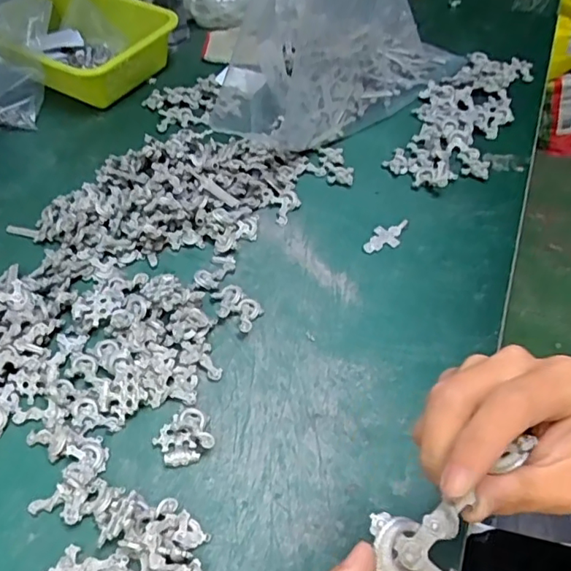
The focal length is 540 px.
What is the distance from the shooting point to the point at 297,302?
1.719 ft

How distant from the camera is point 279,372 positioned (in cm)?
47.4

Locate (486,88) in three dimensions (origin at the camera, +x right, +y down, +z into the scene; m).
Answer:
(0.263, -0.258, 0.731)

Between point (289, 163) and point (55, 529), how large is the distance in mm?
449

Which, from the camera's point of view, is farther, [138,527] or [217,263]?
[217,263]

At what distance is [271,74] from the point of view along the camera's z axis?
29.07 inches

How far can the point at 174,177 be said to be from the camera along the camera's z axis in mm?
596

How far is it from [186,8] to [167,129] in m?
0.309

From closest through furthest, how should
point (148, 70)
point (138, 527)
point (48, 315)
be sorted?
point (138, 527)
point (48, 315)
point (148, 70)

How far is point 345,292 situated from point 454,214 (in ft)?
0.539

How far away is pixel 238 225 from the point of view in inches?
22.58

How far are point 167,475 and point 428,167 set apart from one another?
435mm

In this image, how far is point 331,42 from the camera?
30.74 inches

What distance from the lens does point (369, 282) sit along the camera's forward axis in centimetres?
53.3

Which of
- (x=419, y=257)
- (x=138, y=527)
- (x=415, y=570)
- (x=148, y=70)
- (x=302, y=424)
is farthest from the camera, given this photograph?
(x=148, y=70)

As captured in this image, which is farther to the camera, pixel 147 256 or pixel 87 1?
pixel 87 1

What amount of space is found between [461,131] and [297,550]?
508mm

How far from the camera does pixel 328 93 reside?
0.715 metres

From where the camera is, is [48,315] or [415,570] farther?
[48,315]

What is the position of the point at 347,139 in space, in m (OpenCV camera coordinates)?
(0.075, -0.179, 0.674)

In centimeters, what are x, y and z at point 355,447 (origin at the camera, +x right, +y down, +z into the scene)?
(5.5, 12.9, 43.0)

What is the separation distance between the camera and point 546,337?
149.7 cm

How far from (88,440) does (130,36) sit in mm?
690
